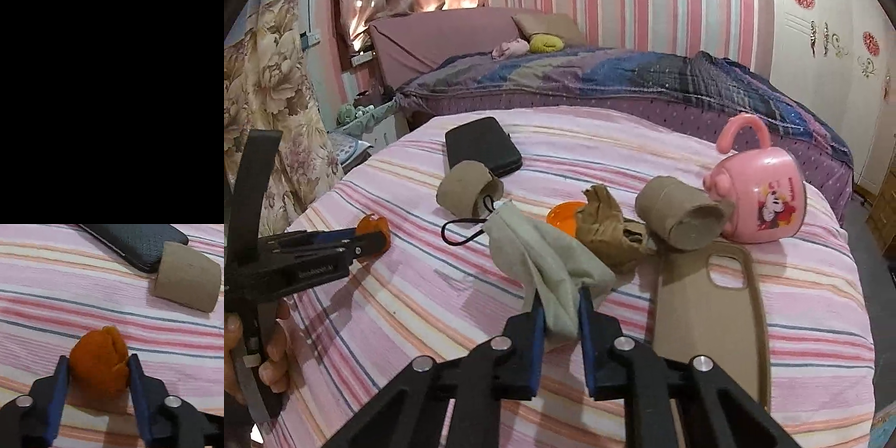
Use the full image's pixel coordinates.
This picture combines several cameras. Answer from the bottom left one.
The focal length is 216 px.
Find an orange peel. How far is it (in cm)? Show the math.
Position in the image: (100, 364)
Opposite edges: (69, 365), (127, 362)
Size in pixels = sqrt((127 - 69)^2 + (365 - 362)^2) = 58 px
Real size ≈ 3.1 cm
Depth = focal length * real size / size in pixels = 216 * 3.1 / 58 = 11.5 cm
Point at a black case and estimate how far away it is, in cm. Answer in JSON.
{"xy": [122, 229], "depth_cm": 21.1}
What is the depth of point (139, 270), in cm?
19.3
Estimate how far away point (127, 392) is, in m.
0.121
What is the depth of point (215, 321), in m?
0.160
